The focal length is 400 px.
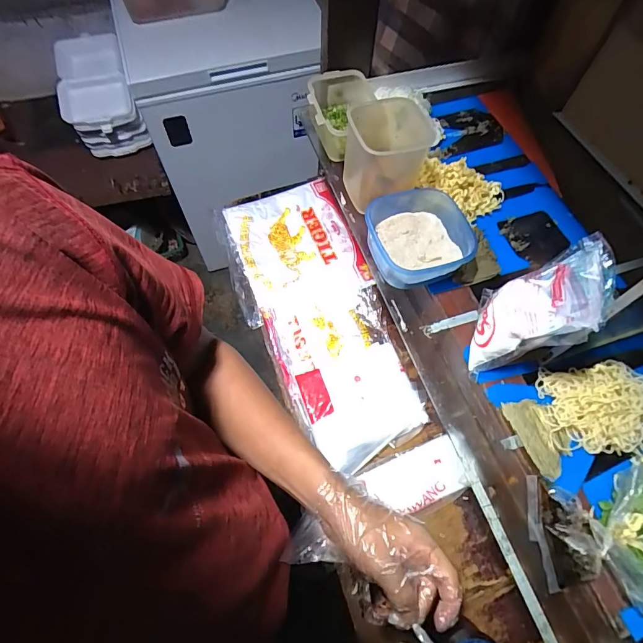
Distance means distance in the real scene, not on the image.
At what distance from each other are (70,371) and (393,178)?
48.2 centimetres

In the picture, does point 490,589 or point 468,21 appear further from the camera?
point 468,21

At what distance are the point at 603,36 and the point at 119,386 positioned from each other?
80.0 cm

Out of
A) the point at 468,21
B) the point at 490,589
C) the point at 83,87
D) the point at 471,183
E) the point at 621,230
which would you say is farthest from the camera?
the point at 83,87

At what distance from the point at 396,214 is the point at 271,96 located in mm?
793

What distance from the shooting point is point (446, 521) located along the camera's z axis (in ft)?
1.692

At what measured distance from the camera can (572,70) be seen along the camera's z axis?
0.647 metres

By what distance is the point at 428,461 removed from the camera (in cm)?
53.1

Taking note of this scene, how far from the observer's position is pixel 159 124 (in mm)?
1114

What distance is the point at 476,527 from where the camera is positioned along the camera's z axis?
51.5 centimetres

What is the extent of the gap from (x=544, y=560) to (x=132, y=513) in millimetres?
371

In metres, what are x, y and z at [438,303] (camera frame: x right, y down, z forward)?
(0.149, -0.023, 0.509)

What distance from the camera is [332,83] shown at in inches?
25.11

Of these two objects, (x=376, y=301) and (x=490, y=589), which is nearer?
(x=490, y=589)

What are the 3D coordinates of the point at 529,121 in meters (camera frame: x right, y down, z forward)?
(0.372, -0.356, 0.713)

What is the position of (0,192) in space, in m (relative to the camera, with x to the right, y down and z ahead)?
(-0.165, -0.066, 0.206)

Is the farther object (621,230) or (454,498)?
(621,230)

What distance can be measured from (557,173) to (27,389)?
2.663 ft

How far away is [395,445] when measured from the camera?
0.557 m

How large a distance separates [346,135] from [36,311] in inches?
19.24

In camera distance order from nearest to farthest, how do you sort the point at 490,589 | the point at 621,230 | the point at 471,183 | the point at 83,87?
the point at 490,589 < the point at 471,183 < the point at 621,230 < the point at 83,87

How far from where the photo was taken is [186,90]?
102.2 cm

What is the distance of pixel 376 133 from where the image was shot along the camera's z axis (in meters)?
0.591
